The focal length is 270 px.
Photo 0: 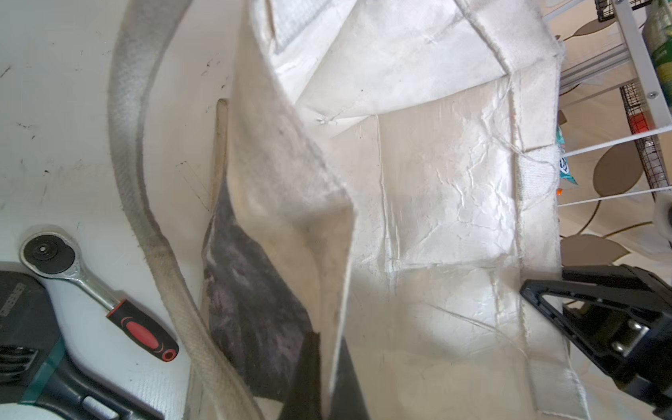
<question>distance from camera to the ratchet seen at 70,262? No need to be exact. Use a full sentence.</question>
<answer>The distance between the lens and the ratchet seen at 70,262 is 21 cm.</answer>
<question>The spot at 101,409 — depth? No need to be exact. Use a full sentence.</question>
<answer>The spot at 101,409 appears at a camera distance of 20 cm.</answer>
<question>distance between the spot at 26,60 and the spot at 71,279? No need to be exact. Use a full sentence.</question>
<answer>The distance from the spot at 26,60 to the spot at 71,279 is 18 cm.</answer>
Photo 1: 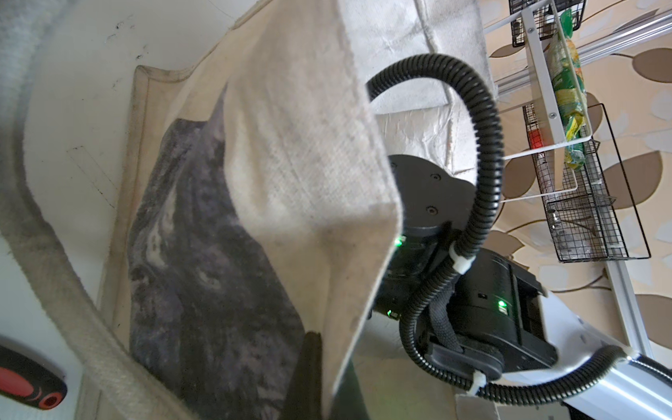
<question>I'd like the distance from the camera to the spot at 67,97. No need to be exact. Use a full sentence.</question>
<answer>From where the picture was taken, the spot at 67,97 is about 22 cm away.</answer>
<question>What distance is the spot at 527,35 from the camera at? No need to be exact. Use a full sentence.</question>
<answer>Relative to the camera, the spot at 527,35 sits at a depth of 38 cm.</answer>
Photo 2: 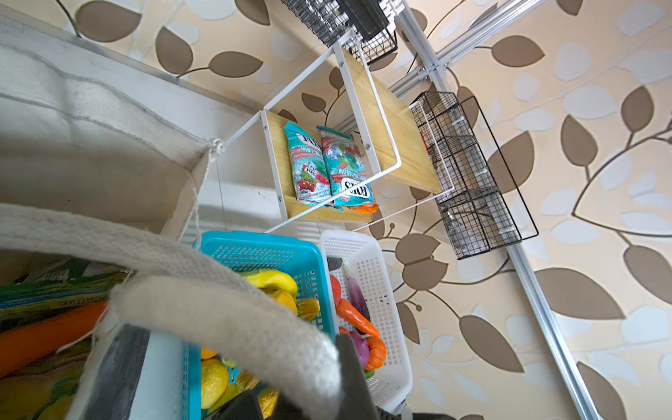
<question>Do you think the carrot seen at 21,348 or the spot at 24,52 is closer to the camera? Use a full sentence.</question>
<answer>Of the carrot seen at 21,348 and the spot at 24,52, nearest the camera position is the spot at 24,52.</answer>
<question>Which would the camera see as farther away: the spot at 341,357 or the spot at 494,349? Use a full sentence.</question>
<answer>In terms of distance to the camera, between the spot at 341,357 and the spot at 494,349 the larger belongs to the spot at 494,349.</answer>
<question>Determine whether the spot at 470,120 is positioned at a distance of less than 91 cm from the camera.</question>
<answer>Yes.</answer>
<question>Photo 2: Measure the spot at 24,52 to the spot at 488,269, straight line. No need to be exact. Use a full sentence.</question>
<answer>distance from the spot at 24,52 to the spot at 488,269 is roughly 81 cm</answer>
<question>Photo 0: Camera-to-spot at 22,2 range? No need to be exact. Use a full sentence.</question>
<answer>Judging by eye, the spot at 22,2 is 22 cm from the camera.</answer>
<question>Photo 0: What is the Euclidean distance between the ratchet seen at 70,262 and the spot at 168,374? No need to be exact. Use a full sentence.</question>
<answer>The spot at 168,374 lies at a distance from the ratchet seen at 70,262 of about 12 cm.</answer>
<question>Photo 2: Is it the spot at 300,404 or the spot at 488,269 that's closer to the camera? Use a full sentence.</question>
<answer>Of the spot at 488,269 and the spot at 300,404, the one nearer the lens is the spot at 300,404.</answer>
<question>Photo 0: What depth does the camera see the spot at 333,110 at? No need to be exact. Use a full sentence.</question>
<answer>Measured from the camera, the spot at 333,110 is 25 cm away.</answer>
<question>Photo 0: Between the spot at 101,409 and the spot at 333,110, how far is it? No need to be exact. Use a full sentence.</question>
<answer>The estimated distance from the spot at 101,409 to the spot at 333,110 is 30 cm.</answer>
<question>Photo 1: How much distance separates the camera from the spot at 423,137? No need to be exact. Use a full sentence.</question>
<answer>The camera is separated from the spot at 423,137 by 25 cm.</answer>
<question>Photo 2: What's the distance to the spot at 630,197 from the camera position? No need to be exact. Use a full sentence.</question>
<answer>The range from the camera to the spot at 630,197 is 55 cm.</answer>
